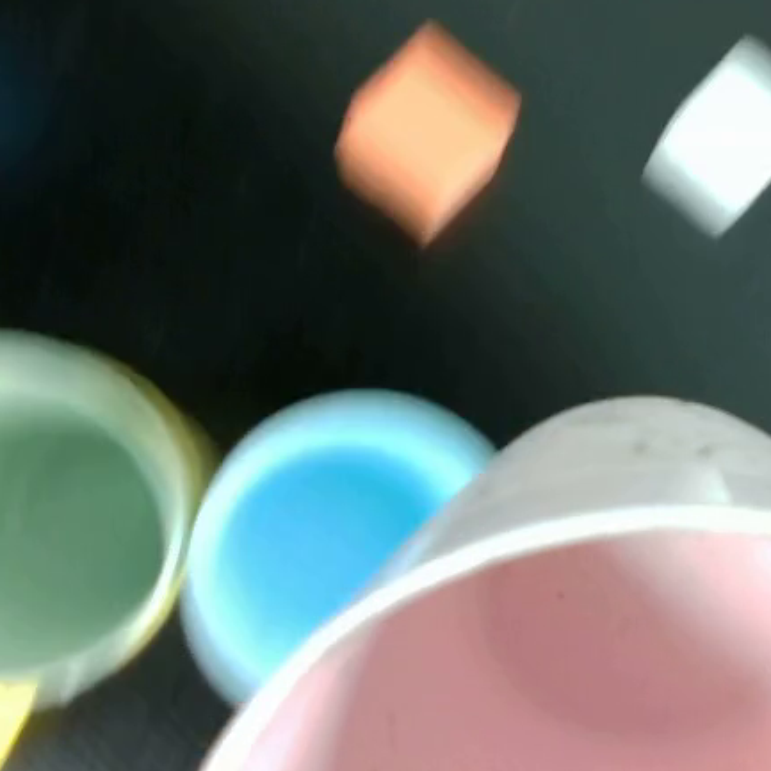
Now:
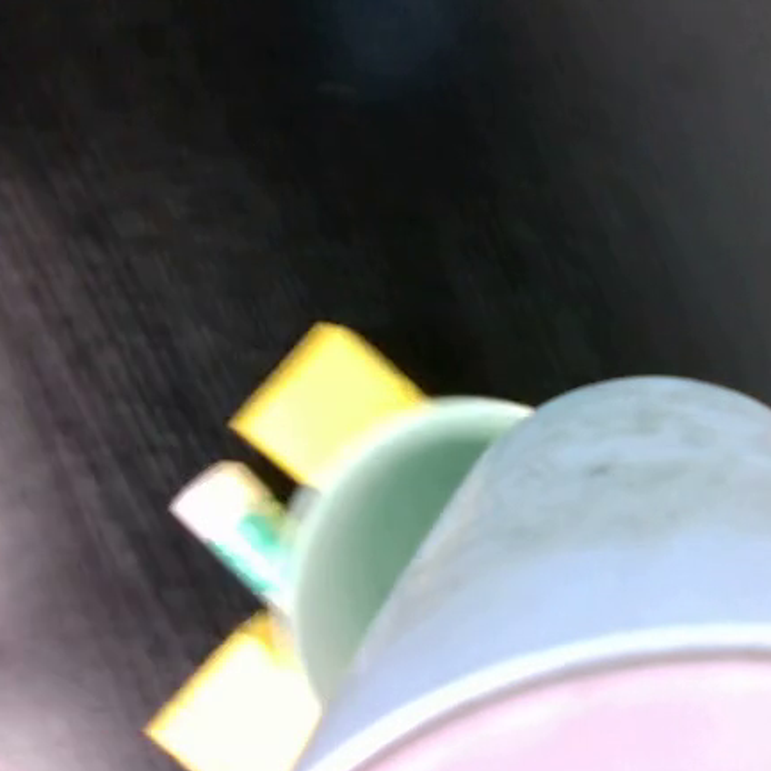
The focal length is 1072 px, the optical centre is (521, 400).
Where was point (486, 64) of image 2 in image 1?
[9, 76]
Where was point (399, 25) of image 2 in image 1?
out of view
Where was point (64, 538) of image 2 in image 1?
out of view
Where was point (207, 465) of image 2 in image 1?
out of view
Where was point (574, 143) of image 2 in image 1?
[112, 123]
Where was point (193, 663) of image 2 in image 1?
out of view
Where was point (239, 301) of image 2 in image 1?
out of view
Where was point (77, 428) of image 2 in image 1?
out of view
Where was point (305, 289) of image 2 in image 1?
out of view
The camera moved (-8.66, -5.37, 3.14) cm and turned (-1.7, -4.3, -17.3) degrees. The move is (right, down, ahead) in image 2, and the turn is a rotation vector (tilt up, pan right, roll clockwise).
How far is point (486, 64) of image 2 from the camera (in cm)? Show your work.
In image 1: (9, 76)
Lens distortion: small
Without the rotation = (9, 76) rotated by (1.7, 4.3, 17.3) degrees = (219, -73)
Parallax in x = 219 - 486 = -267 px
Pixels from centre = 219 - 521 = -302 px
Depth = (focal length * move right - pixels from centre * move ahead) / parallax = (1072 * (-8.66) - (-302) * 3.14) / (-267) = (-9283.52 - (-948.28)) / (-267) = -8335.24 / (-267) = 31.2 cm
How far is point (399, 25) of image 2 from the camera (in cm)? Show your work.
In image 1: out of view, so can't triangulate
Estimated depth: about 31.6 cm
